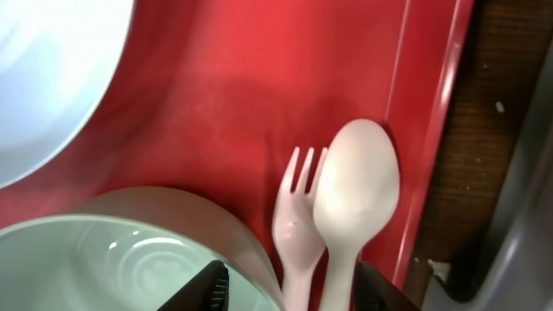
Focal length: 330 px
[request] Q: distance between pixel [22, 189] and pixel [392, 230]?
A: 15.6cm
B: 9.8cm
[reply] A
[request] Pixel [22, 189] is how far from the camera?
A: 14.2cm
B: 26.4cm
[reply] A
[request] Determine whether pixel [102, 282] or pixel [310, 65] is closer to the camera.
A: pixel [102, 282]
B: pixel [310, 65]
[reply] B
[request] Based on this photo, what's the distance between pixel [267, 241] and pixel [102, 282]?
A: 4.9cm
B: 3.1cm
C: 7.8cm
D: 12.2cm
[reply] C
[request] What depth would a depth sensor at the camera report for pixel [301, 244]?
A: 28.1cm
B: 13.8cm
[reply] B
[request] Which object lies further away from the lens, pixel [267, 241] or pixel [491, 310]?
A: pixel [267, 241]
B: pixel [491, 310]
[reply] A
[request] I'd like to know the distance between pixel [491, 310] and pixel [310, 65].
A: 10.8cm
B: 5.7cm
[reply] A
